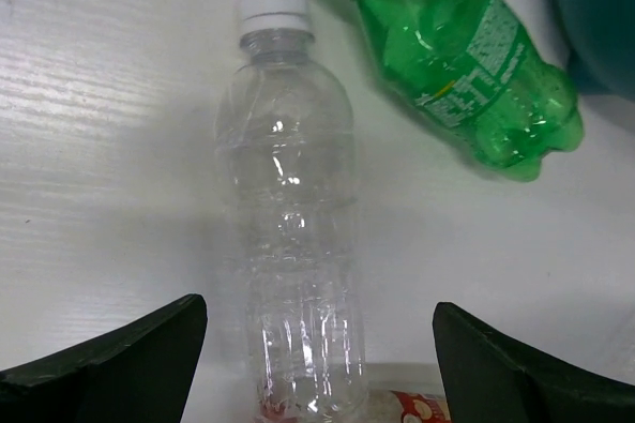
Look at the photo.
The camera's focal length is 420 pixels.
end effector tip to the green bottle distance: 13 cm
